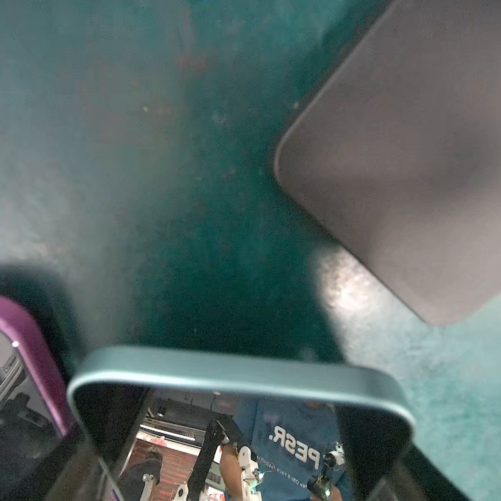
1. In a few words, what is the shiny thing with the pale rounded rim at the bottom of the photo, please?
A reflective, mirror-like surface with a rim
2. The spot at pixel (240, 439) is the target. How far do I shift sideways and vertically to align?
5 millimeters to the right, 7 millimeters down
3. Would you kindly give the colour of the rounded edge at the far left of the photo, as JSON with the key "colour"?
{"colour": "purple"}
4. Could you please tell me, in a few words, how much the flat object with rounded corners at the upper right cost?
Can't tell from the photo.
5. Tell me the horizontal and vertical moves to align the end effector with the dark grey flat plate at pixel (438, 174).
49 millimeters to the right, 72 millimeters up
